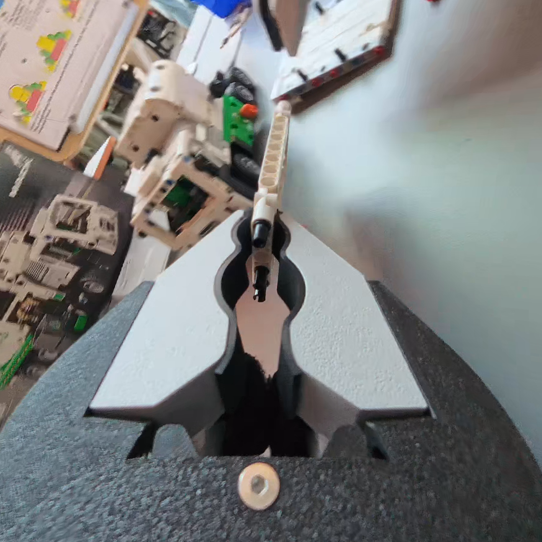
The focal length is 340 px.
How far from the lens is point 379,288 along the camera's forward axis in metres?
0.096

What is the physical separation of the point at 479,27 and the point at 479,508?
192 mm

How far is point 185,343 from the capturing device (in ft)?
0.256

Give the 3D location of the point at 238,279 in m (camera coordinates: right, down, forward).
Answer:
(-0.010, 0.002, 0.104)

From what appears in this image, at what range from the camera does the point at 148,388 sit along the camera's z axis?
68 millimetres

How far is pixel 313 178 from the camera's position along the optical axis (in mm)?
215

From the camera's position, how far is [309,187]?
0.702 ft

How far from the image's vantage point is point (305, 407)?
2.92 inches

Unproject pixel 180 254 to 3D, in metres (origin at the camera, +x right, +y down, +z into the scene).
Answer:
(-0.095, -0.019, 0.345)

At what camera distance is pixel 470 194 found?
13.4 centimetres

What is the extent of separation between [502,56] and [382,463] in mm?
169

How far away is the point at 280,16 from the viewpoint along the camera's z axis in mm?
169

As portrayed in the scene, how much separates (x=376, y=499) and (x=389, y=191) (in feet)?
0.464

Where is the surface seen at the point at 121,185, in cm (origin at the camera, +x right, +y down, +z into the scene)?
(-91.3, -53.0, 199.8)

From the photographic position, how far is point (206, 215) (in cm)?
22.6
